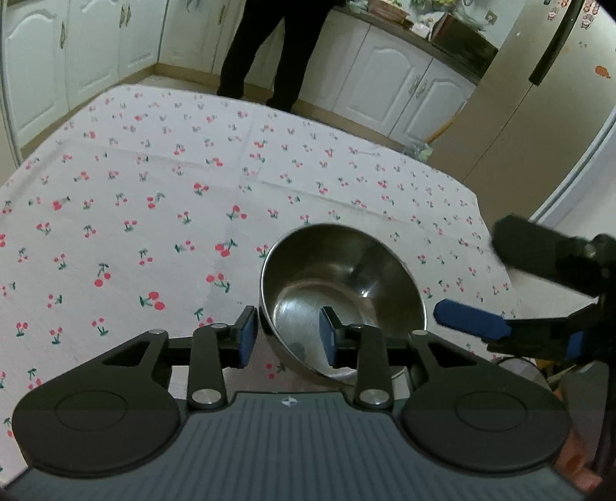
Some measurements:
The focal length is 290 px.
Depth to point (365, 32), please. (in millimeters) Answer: 1096 mm
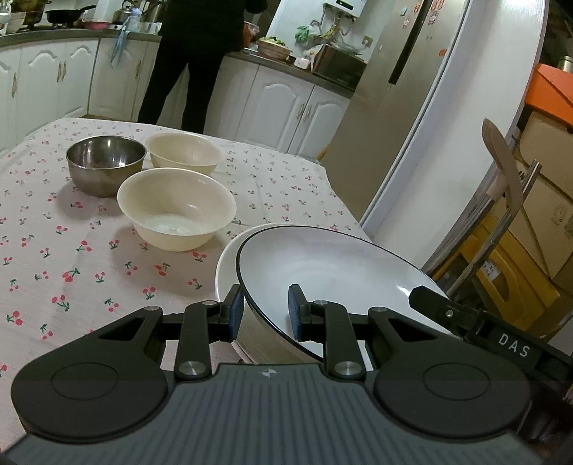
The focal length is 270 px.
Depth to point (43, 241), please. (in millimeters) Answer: 162 mm
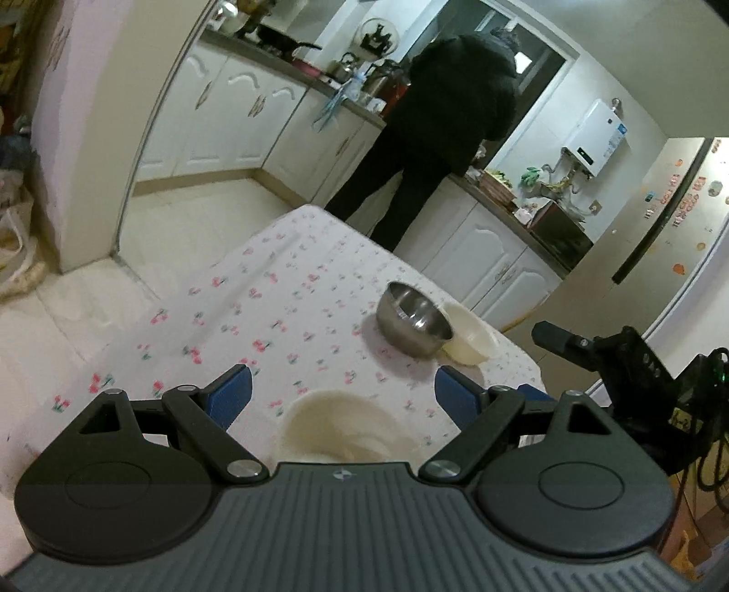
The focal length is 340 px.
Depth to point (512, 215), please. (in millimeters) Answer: 1596 mm
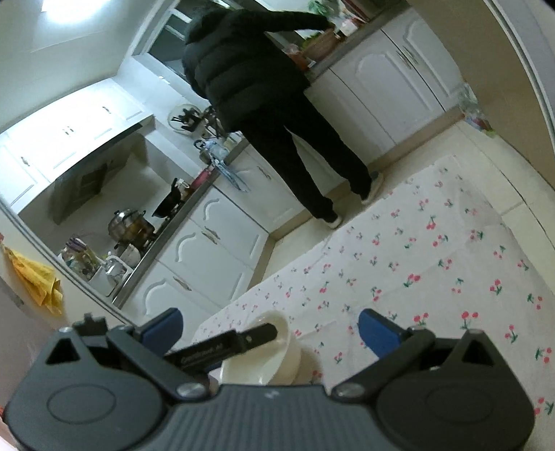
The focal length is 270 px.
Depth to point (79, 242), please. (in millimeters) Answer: 1017 mm
